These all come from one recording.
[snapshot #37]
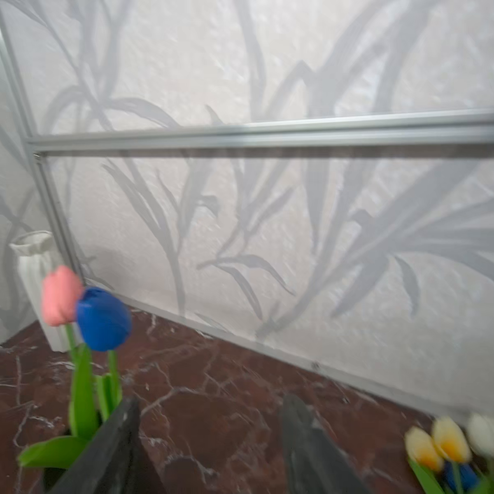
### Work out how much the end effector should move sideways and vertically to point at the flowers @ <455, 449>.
right: 11.8 inches and down: 10.3 inches

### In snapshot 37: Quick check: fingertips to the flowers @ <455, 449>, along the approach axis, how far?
5.1 inches

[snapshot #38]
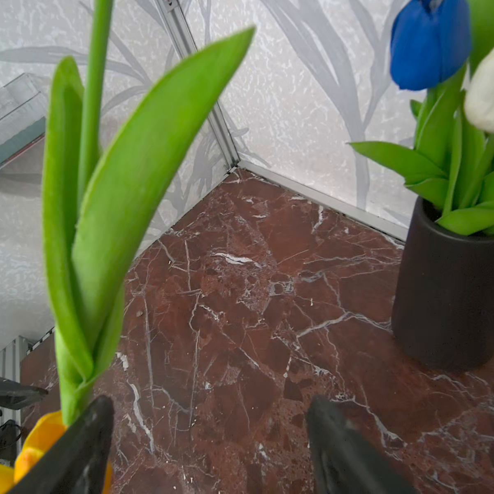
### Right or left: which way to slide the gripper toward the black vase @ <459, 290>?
right

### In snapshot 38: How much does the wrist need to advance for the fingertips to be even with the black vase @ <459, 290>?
4.8 inches

